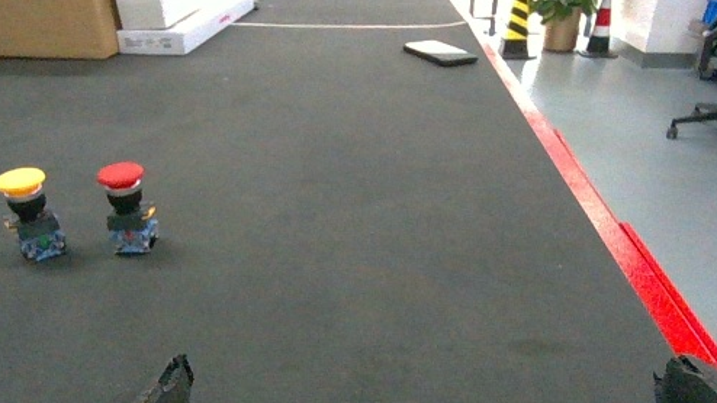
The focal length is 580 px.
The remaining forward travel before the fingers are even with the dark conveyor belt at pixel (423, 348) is 252 mm.
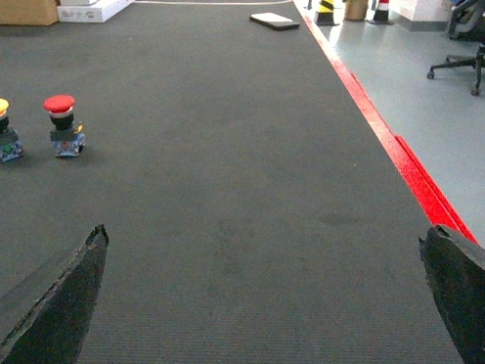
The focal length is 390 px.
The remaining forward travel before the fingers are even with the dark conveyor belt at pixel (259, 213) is 264 mm.
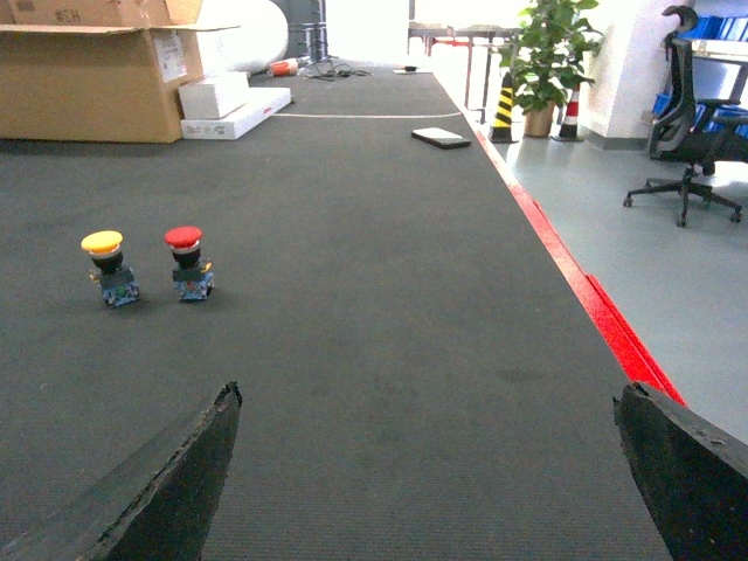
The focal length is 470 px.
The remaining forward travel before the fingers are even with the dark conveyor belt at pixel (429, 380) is 246 mm.
